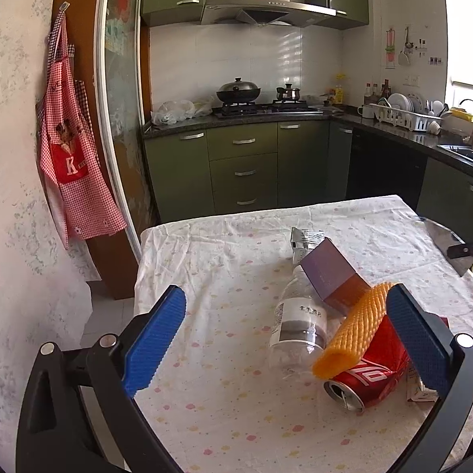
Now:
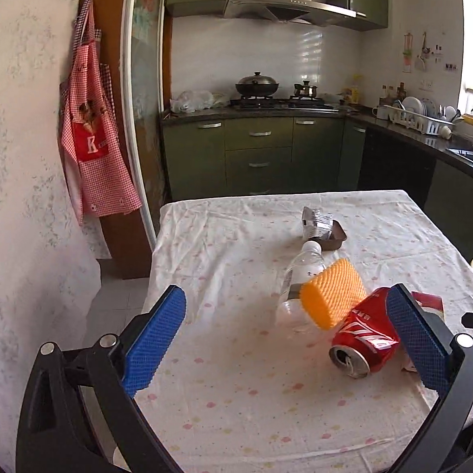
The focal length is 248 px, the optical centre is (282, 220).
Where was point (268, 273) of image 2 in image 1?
[258, 303]
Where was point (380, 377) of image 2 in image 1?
[385, 411]
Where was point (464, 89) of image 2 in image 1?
[451, 82]
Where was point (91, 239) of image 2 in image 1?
[79, 262]
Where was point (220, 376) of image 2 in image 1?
[215, 422]
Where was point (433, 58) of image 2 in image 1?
[417, 53]
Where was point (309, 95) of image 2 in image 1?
[292, 98]
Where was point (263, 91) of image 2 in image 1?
[244, 98]
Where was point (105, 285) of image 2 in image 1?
[96, 307]
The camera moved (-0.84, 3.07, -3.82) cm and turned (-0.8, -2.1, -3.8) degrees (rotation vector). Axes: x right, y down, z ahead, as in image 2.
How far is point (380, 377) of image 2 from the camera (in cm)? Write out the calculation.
Match in image 1: (385, 411)
Lens distortion: too large to triangulate
Estimated depth ~ 23.5 cm
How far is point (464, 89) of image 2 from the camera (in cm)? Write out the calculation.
Match in image 1: (451, 82)
Lens distortion: too large to triangulate
Estimated depth ~ 115.2 cm
